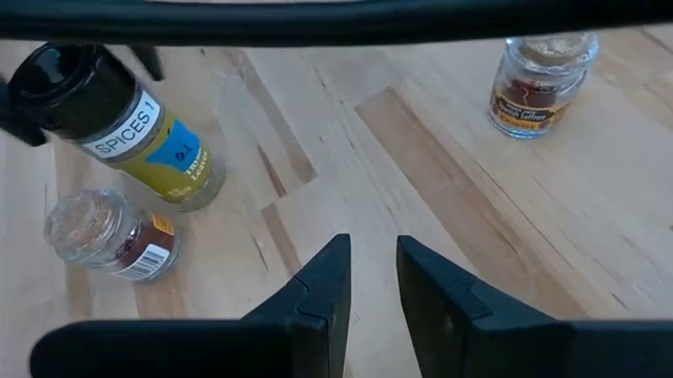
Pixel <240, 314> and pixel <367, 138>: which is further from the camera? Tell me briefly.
Farther: pixel <367, 138>
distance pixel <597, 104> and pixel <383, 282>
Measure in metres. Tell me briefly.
Estimated: 0.165 m.
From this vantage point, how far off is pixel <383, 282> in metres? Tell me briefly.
Looks like 0.180 m.
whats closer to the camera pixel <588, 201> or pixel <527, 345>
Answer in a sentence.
Pixel <527, 345> is nearer the lens.
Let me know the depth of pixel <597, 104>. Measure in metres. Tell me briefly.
0.200 m, roughly.
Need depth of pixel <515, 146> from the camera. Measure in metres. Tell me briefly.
Looks like 0.199 m.
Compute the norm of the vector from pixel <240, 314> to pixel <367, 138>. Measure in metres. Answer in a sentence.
It comes to 0.131 m.
